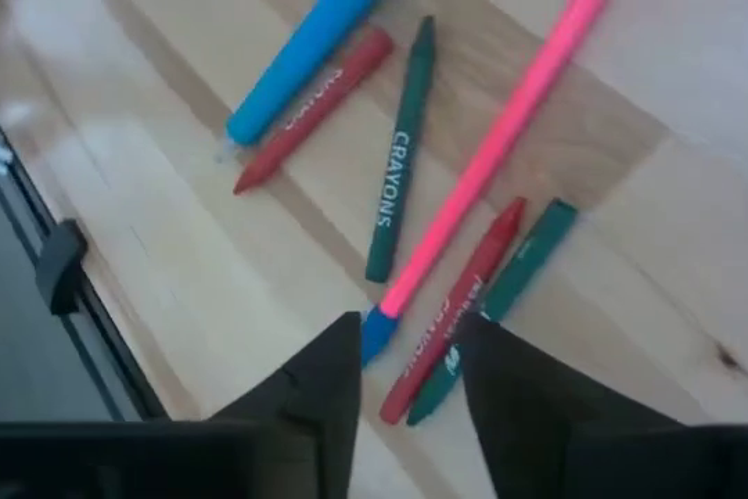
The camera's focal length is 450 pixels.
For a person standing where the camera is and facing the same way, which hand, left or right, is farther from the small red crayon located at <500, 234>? Left
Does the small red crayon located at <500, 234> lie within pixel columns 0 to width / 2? No
